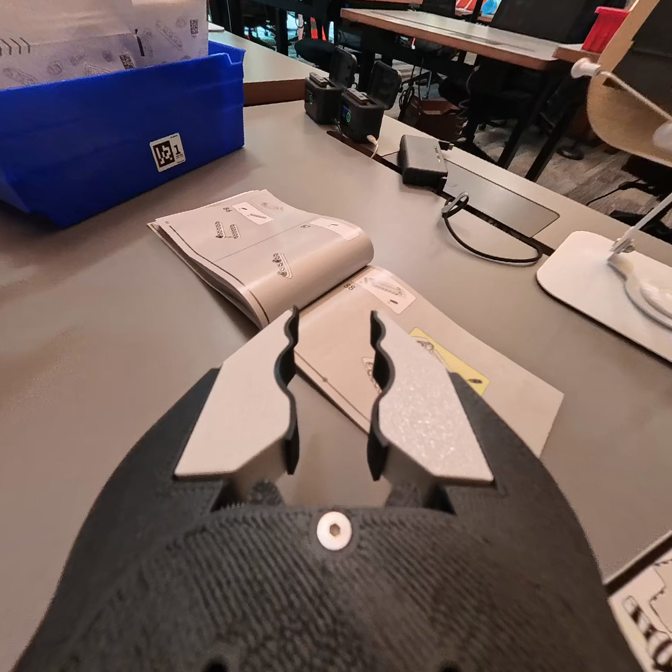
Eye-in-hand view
Q: How do the bin at <91, 127> and the black power brick at <421, 160> compare, which is closer to the camera?
A: the bin
Q: Estimate the distance between the camera and the surface at <82, 485>. I need it in cm. A rough figure will do.
A: 15 centimeters
Q: I'd like to know which is nearer the camera: the surface at <109, 299> or the surface at <311, 205>.
A: the surface at <109, 299>
Q: How far away does the printed card at <647, 610> sit from the point where this was shot, in cm? A rough figure will do.
A: 14 centimeters
Q: Which is the more distant of the surface at <212, 394> and the surface at <455, 238>?
A: the surface at <455, 238>
Q: what is distance of the surface at <653, 184> to the camera
I need it in cm. A rough figure will do.
A: 133 centimeters
Q: From this vantage point, how far off is the surface at <397, 157>, in cm? A rough figure will do.
A: 45 centimeters
